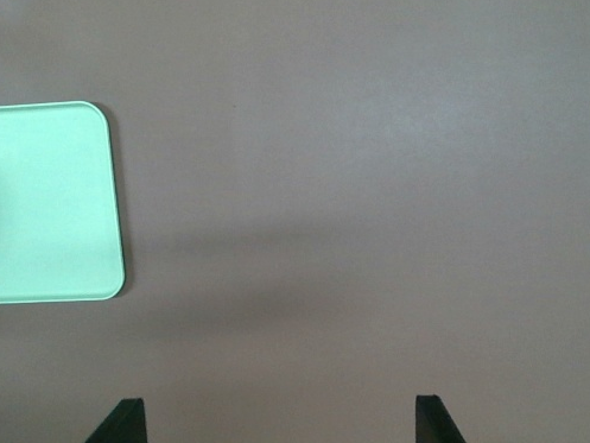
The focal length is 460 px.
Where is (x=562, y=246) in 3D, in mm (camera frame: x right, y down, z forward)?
(347, 32, 580)

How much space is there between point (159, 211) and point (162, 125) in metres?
0.114

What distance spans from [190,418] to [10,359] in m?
0.276

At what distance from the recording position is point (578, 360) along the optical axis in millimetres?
595

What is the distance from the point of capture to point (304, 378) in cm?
63.3

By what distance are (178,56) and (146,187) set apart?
0.570ft

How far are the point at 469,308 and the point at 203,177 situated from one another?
39.3 cm

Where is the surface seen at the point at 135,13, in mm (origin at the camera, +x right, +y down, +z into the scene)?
(-201, -263, 595)

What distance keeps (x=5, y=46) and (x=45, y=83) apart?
0.227 ft

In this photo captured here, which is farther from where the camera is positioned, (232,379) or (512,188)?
(232,379)

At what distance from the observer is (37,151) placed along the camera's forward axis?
625 mm

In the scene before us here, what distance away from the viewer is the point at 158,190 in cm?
62.0

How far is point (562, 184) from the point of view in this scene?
57.1cm

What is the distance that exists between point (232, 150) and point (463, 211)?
31.0 centimetres

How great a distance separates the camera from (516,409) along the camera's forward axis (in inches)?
24.04

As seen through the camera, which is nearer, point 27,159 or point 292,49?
point 292,49

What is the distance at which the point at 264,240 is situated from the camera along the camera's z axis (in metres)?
0.615

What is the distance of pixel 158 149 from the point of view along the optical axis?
613 millimetres

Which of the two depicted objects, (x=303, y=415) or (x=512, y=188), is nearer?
(x=512, y=188)

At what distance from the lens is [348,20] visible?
57.2 centimetres

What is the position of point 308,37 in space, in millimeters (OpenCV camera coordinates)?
(17, -229, 579)
